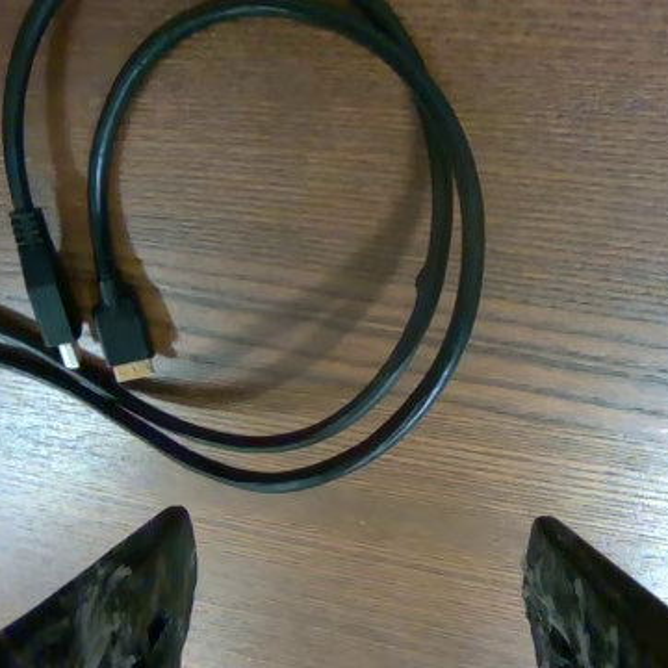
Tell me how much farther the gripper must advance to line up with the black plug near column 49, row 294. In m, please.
0.107 m
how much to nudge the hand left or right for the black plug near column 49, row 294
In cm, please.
10.1 cm left
